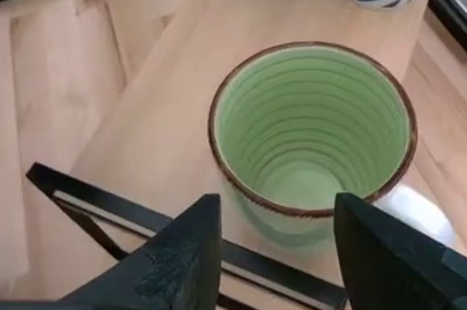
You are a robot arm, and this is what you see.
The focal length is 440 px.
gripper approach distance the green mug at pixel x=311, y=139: 5 inches
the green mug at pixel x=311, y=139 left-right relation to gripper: right
